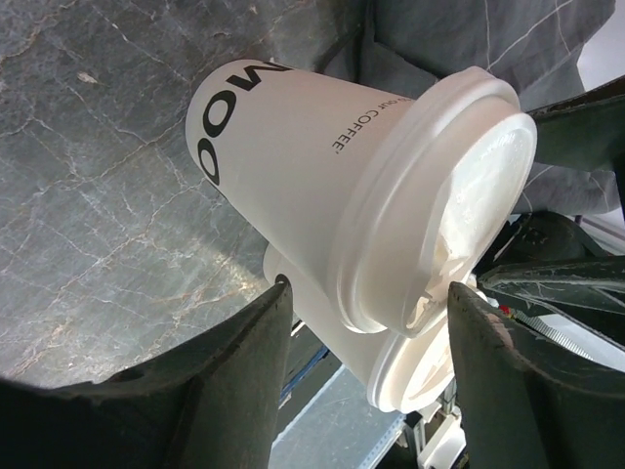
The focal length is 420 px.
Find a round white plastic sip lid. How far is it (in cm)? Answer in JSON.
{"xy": [453, 156], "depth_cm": 10.8}
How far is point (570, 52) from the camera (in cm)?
31.5
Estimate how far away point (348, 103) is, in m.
0.132
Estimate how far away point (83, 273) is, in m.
0.179
